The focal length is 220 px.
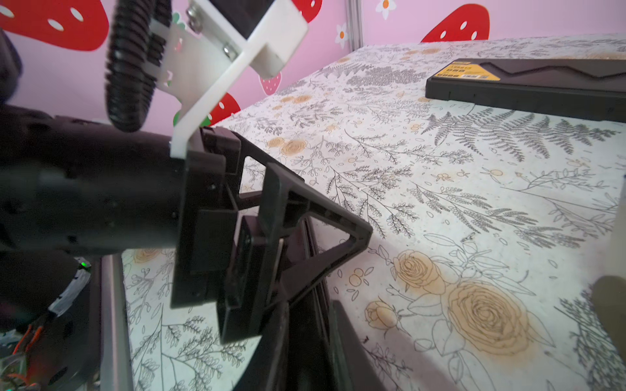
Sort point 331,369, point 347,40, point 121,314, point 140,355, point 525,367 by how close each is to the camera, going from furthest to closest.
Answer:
point 347,40 > point 121,314 > point 140,355 > point 525,367 > point 331,369

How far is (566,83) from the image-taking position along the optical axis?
0.741 feet

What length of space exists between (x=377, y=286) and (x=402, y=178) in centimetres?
11.1

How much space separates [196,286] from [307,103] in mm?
398

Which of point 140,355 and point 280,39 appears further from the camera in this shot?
point 140,355

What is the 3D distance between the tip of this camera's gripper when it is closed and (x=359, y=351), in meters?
0.032

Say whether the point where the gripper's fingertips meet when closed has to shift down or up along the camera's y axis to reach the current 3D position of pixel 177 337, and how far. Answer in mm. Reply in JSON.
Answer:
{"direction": "down", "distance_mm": 49}

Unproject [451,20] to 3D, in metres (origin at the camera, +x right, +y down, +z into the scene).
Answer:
(0.333, -0.373, 0.513)

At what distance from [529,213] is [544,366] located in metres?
0.099

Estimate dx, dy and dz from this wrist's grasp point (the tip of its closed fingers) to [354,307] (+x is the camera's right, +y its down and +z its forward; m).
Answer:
(0.031, 0.022, 0.049)

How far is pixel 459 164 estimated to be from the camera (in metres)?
0.215

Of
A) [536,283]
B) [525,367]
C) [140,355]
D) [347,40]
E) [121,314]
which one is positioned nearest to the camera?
[525,367]

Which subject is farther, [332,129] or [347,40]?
[347,40]

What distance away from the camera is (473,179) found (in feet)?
0.648

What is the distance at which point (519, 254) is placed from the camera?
0.143 metres

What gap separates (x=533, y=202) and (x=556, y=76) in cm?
17.7

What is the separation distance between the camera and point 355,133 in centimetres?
30.6

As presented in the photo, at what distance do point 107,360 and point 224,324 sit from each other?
0.147 metres

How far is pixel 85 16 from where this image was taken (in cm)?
35.1

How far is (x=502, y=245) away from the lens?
0.150 metres

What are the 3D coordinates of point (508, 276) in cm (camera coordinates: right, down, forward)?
(12.4, 5.0, 13.6)

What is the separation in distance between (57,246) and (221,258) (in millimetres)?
68

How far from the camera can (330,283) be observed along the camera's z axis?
15.9 cm

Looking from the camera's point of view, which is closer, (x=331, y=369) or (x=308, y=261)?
(x=331, y=369)

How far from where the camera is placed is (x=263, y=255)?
8.1cm

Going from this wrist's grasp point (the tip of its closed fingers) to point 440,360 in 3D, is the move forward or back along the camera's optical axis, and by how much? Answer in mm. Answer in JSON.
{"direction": "forward", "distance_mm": 21}

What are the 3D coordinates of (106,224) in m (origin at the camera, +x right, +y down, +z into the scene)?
(-0.084, 0.013, 0.091)
